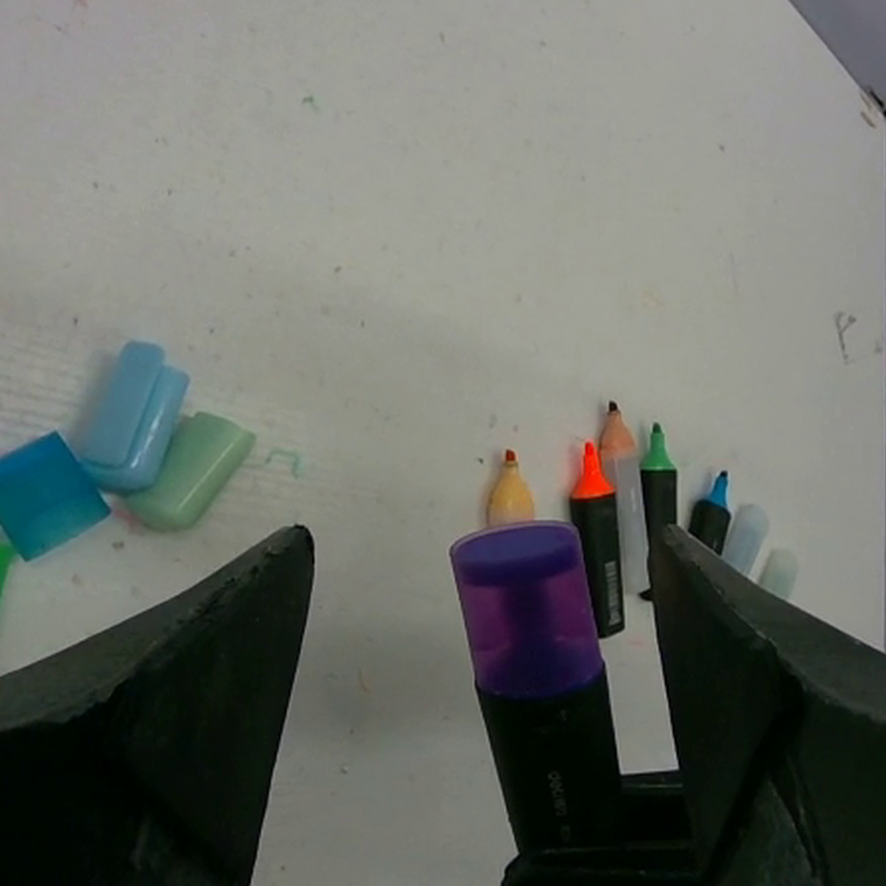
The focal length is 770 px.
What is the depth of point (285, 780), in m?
0.280
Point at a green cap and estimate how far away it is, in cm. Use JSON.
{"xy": [655, 459], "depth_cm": 43.2}
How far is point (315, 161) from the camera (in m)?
0.313
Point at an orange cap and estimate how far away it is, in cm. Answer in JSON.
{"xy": [590, 485], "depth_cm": 39.1}
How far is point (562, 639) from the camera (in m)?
0.151
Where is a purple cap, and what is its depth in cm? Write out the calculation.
Pixel: (519, 570)
Endpoints: (510, 524), (543, 697)
Size in pixels = sqrt((543 - 510)^2 + (697 - 524)^2) = 176 px
Physical size ≈ 3.5 cm
Depth = focal length * physical size / size in pixels = 770 * 3.5 / 176 = 15.3 cm
